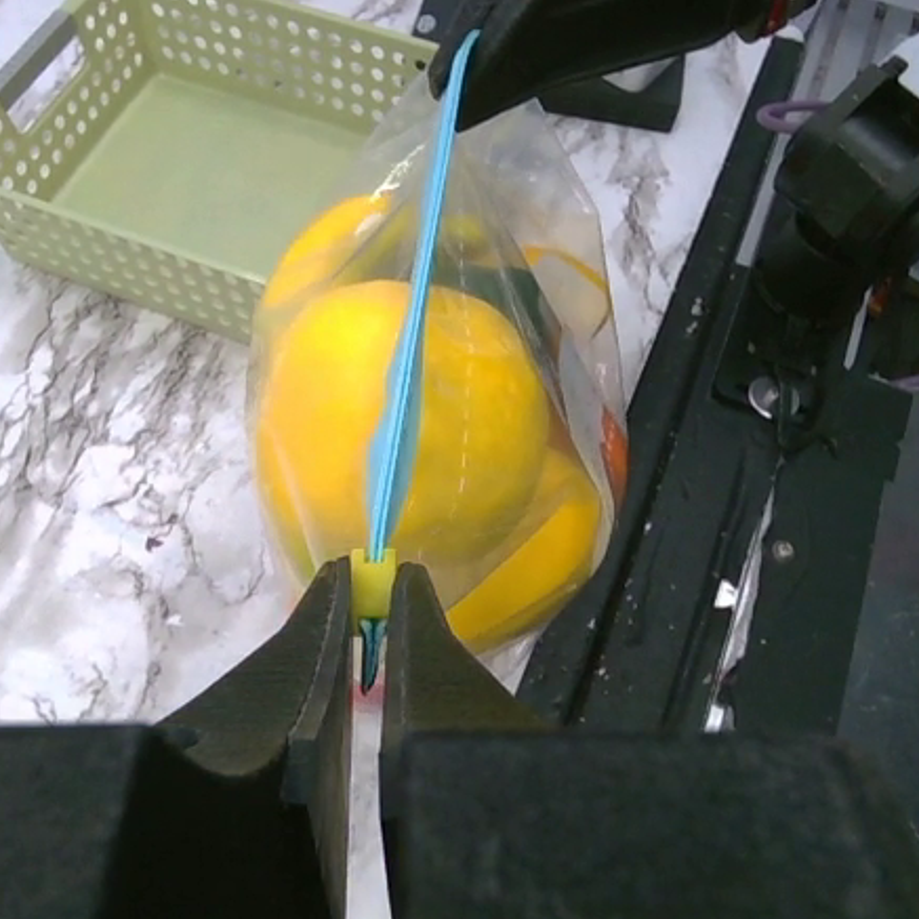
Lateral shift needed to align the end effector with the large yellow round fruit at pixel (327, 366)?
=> It comes to 1.5 centimeters left.
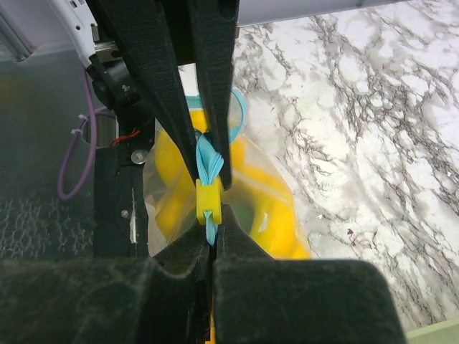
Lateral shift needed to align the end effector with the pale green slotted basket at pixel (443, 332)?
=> It comes to 21.1 centimeters right.
